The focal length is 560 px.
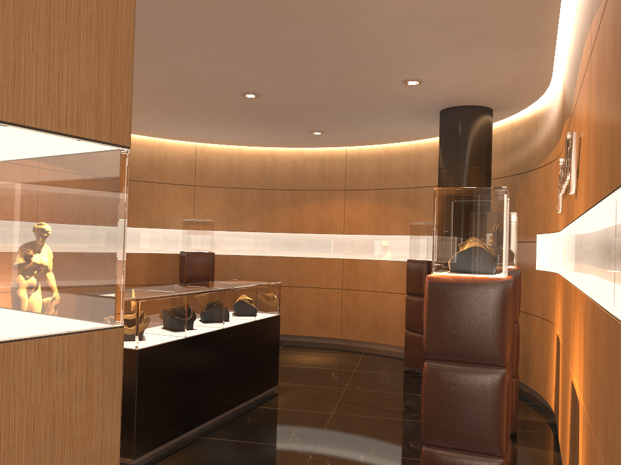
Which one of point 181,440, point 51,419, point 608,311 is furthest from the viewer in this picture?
point 181,440

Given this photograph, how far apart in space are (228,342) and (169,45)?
2.71 m

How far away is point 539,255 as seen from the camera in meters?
6.28

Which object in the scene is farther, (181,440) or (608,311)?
(181,440)

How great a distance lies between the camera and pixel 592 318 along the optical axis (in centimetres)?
235

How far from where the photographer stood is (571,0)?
12.6 ft

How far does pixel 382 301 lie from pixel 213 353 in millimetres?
4508

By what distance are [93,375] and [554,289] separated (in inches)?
209

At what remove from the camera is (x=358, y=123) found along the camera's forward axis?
7.58 metres

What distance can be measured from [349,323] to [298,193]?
2.37 metres

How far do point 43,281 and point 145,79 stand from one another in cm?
513

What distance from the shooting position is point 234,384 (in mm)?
5432

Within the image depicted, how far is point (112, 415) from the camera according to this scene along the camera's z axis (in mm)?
1240

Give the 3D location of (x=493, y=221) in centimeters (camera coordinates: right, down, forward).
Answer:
(101, -6, 313)

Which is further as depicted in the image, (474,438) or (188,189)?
(188,189)

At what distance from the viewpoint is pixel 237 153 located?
9.69 metres

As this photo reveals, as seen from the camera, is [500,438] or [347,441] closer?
[500,438]

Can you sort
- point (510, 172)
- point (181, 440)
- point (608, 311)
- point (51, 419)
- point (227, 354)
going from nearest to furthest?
point (51, 419)
point (608, 311)
point (181, 440)
point (227, 354)
point (510, 172)

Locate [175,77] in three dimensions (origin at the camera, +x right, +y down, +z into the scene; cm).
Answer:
(-137, -157, 572)

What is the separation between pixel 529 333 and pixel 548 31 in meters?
3.54

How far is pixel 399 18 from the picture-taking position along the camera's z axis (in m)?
4.10

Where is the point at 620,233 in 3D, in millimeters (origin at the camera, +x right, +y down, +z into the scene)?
(938, 2, 1714)

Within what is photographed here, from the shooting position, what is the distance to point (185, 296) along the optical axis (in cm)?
463
